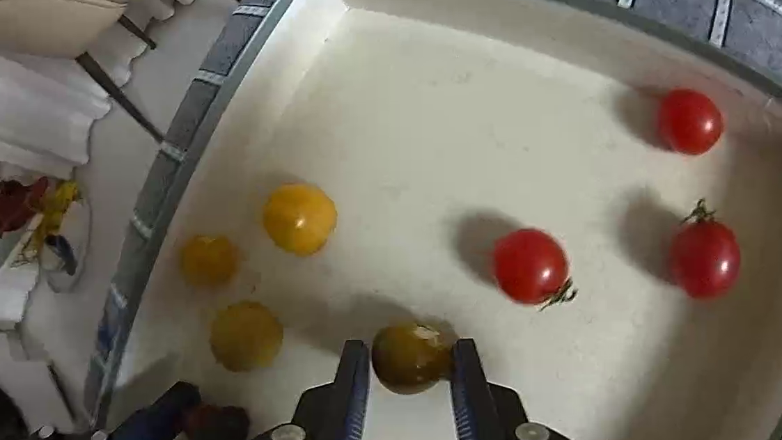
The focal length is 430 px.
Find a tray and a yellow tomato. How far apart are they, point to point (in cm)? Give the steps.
Tray: at (453, 105), depth ≈ 14.5 cm
Yellow tomato: at (299, 215), depth ≈ 13.8 cm
Offset in the image plane ≈ 6.5 cm
Depth offset = 14.5 − 13.8 = 0.7 cm
Total distance = √(offset in the image plane² + depth offset²) = √(6.5² + 0.7²) = 6.5 cm
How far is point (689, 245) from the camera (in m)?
0.096
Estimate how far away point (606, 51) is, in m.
0.117
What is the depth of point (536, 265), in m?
0.110
